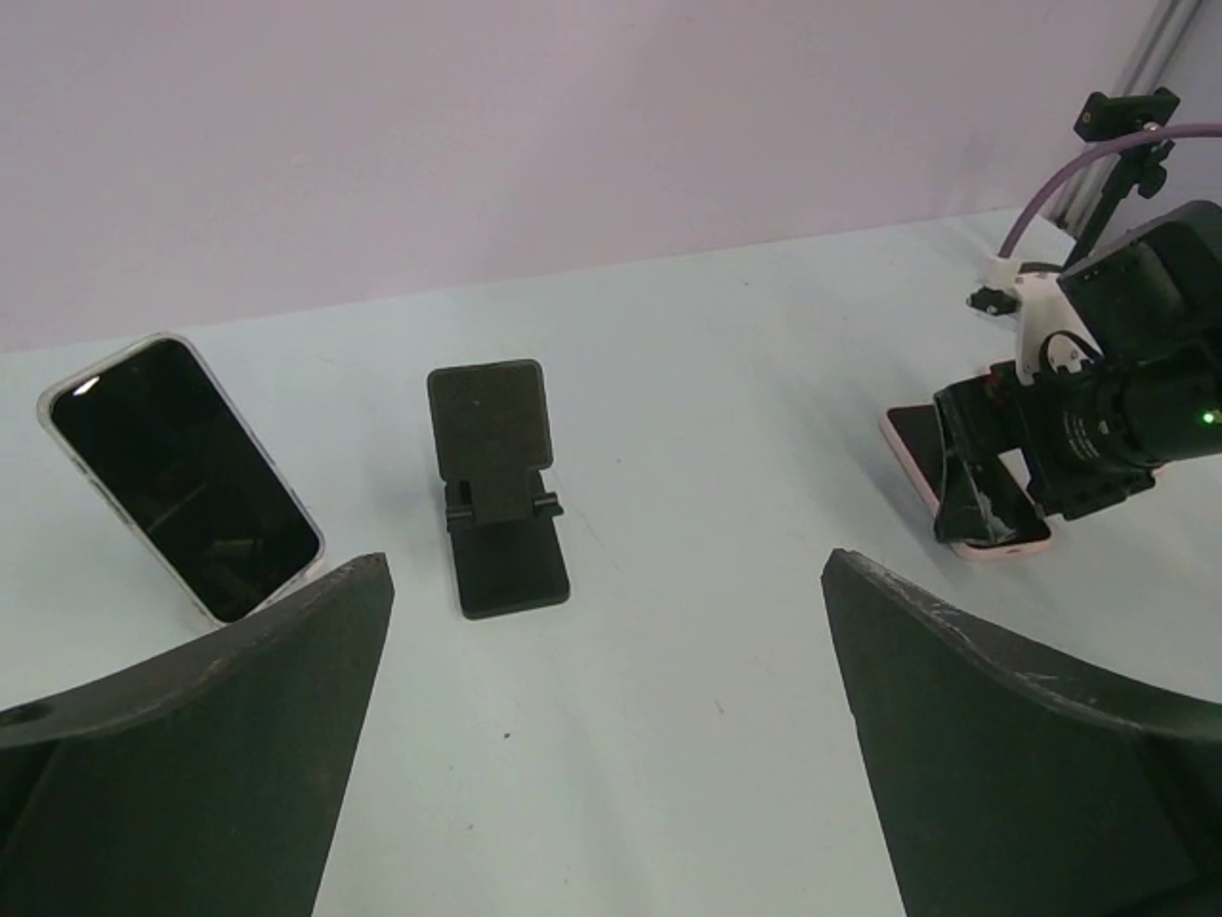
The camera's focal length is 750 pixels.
The longest measurement of the black stand at <489, 409> is around 16 cm.
The vector from the phone at <146, 421> to the black stand at <489, 409> has a length of 17 cm.
A grasp on the black stand at <489, 409> requires a jaw opening of about 6 cm.
Of the phone at <146, 421> and the black stand at <489, 409>, the shallower in depth is the phone.
